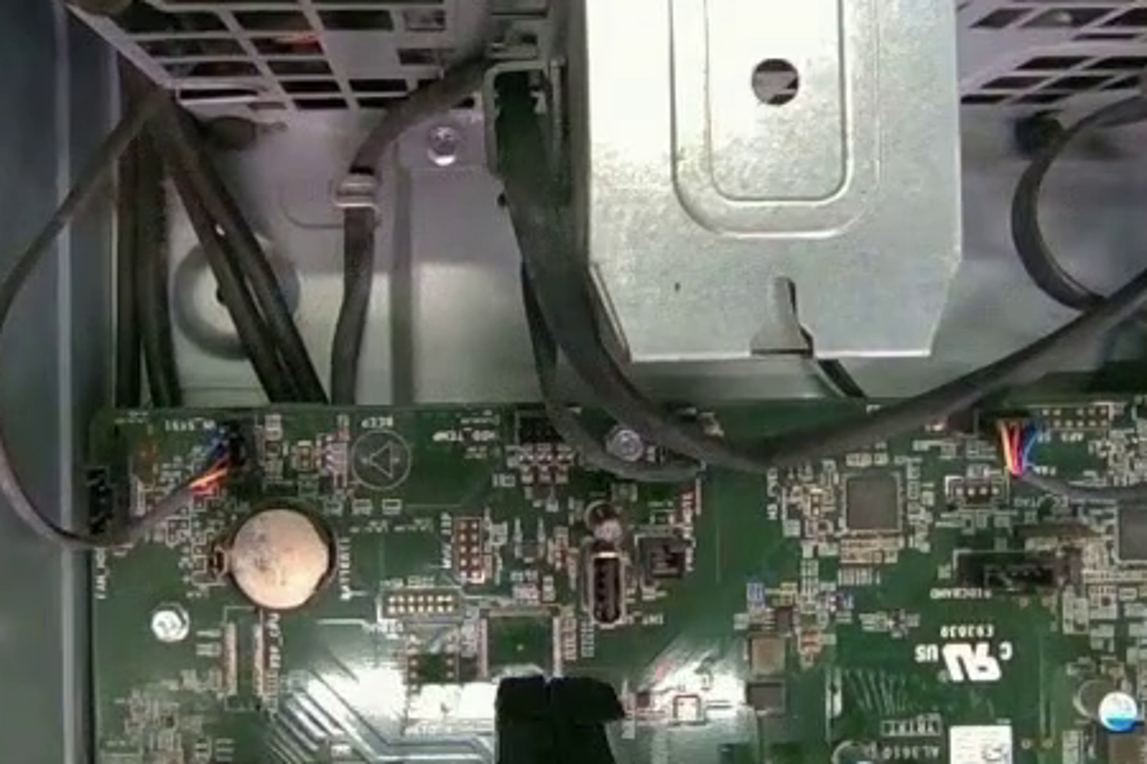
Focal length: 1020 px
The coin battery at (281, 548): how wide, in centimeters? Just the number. 2.0
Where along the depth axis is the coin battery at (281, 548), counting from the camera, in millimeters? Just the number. 202
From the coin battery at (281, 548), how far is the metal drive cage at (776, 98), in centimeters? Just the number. 12.9
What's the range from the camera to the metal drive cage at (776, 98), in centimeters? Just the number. 13.0
